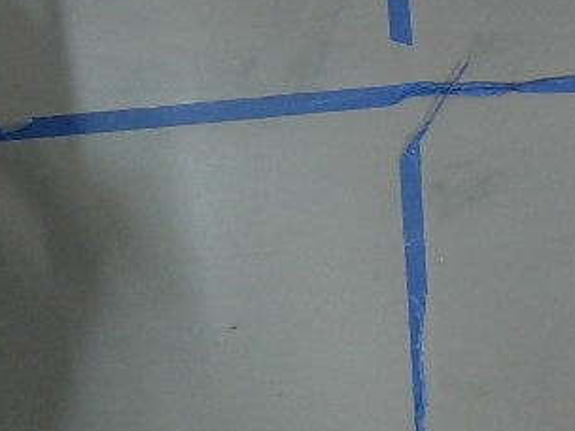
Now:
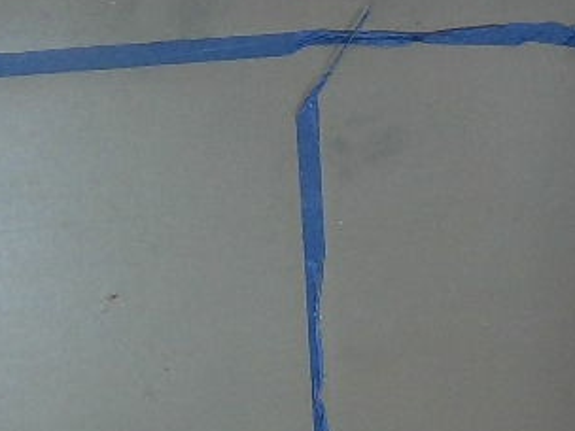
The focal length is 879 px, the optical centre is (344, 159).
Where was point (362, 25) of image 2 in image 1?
[460, 77]
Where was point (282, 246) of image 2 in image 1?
[387, 282]
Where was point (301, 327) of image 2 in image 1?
[405, 359]
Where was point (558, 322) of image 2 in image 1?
out of view
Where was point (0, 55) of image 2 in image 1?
[137, 111]
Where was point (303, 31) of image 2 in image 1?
[406, 84]
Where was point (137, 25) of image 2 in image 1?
[256, 82]
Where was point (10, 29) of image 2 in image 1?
[145, 87]
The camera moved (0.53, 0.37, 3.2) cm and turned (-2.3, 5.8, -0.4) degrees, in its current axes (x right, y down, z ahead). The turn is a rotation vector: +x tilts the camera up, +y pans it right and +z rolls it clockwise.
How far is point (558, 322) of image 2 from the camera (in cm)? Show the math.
Same point in image 1: out of view, so can't triangulate
Depth by eye ≈ 42.9 cm
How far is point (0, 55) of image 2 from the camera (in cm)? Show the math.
Same point in image 1: (137, 111)
Lens distortion: small
With the camera's turn undone = (137, 111) rotated by (2.3, -5.8, 0.4) degrees = (40, 72)
Shift in x = 40 - 0 = 40 px
Pixels from centre = 40 - 344 = -304 px
Depth = (focal length * move right - pixels from centre * move ahead) / shift = (879 * 0.53 - (-304) * 3.2) / 40 = (465.87 - (-972.8)) / 40 = 1438.67 / 40 = 36.0 cm
